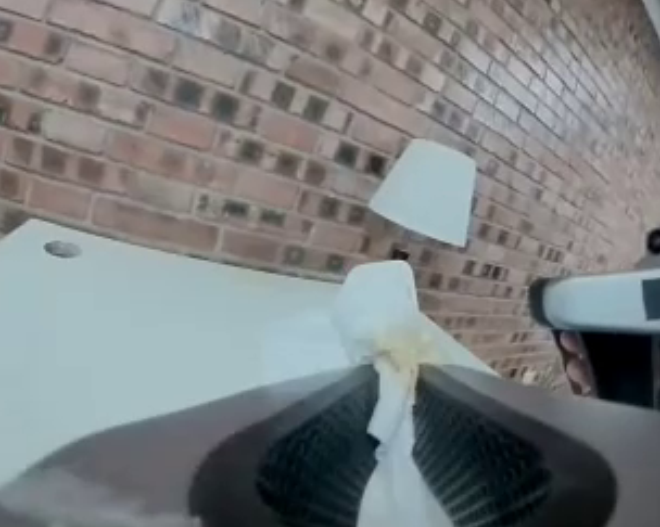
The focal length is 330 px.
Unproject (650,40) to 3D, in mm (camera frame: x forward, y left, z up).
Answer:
(923, -1590, 1071)

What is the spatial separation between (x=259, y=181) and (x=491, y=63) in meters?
0.68

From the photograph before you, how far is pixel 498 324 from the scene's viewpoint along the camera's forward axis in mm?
1111

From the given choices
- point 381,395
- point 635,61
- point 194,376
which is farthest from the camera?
point 635,61

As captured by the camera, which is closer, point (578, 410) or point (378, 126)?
point (578, 410)

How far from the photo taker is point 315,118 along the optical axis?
0.62 m

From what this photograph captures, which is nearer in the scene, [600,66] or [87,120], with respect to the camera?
[87,120]

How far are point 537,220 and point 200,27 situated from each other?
3.712 feet

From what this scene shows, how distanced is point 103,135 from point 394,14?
2.062 ft

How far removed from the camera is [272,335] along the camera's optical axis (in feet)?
1.60

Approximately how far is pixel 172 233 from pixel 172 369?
33.7 cm

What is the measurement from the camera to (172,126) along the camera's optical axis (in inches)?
21.07

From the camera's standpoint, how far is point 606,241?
4.283ft

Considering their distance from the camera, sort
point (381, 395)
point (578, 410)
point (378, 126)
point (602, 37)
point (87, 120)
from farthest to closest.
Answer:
point (602, 37) → point (378, 126) → point (87, 120) → point (381, 395) → point (578, 410)

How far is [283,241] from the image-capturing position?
699 millimetres

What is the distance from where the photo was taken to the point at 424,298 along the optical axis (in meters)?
0.92

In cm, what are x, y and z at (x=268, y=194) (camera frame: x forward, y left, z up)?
(64.6, 12.5, 13.5)

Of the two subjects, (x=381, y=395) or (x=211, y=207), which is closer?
(x=381, y=395)

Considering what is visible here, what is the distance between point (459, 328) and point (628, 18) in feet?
5.10

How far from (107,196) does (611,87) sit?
170.7 cm

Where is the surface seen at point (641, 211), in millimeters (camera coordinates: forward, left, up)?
(1412, -1827, 236)

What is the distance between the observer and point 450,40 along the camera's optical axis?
637 mm

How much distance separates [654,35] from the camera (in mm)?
926
